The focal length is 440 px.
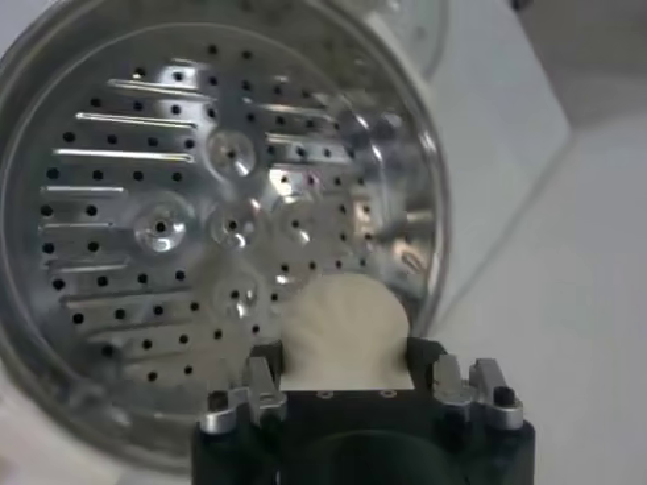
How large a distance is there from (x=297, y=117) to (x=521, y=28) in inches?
20.53

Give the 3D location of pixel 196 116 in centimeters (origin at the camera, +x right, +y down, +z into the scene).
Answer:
(-8.9, -8.9, 30.7)

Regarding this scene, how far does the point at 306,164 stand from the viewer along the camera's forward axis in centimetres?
35.1

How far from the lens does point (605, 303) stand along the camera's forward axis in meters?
0.489

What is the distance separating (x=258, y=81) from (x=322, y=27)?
0.062 metres

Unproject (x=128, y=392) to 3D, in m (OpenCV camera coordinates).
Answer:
(-0.132, 0.101, 0.292)

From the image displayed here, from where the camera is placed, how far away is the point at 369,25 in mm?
291

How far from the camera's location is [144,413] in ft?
0.967

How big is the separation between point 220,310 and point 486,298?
419mm

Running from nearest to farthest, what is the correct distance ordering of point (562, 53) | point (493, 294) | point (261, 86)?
point (261, 86), point (493, 294), point (562, 53)

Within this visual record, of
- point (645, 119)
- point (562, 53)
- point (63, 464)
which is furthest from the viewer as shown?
point (562, 53)

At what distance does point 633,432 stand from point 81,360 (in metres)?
0.454

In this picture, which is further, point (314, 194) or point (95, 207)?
point (314, 194)

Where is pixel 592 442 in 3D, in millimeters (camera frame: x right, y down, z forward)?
(248, 184, 392)

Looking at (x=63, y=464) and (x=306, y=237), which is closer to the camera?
(x=63, y=464)

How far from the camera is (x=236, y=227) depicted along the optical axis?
1.063 feet

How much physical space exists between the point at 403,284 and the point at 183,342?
173mm

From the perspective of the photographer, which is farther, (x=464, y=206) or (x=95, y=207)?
(x=464, y=206)

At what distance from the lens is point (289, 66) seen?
0.339m

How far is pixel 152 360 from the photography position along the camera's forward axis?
0.300 meters

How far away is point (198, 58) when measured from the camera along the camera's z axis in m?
0.306

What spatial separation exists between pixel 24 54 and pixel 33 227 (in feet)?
0.340

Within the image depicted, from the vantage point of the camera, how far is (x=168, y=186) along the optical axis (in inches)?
11.82
